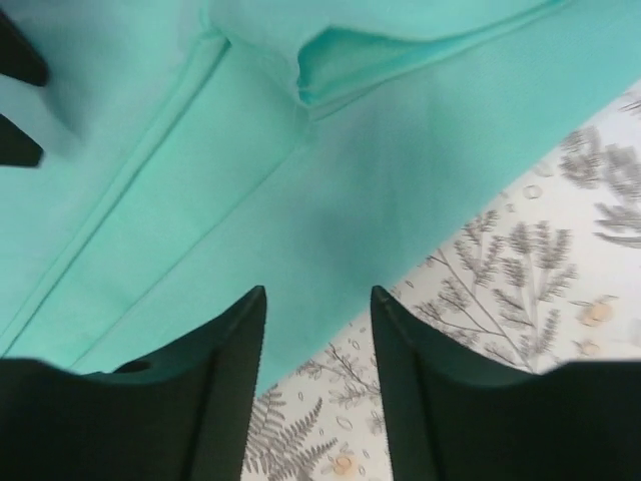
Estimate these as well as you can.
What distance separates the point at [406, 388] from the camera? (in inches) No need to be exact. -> 4
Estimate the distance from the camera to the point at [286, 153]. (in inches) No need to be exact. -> 8
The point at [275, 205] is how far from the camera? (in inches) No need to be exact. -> 8
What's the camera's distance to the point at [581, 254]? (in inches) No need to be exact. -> 7
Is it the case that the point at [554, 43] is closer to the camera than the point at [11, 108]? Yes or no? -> Yes
